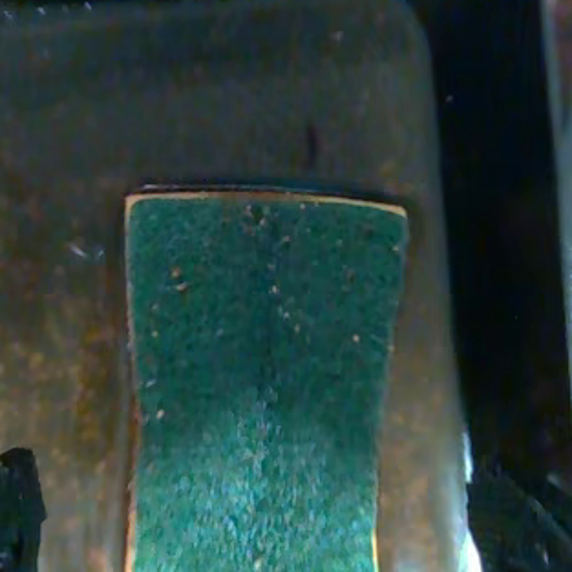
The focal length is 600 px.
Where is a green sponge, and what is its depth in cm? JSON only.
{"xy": [262, 269], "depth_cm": 10.9}
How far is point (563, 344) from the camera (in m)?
0.106
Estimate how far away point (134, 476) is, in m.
0.111
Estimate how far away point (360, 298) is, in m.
0.111
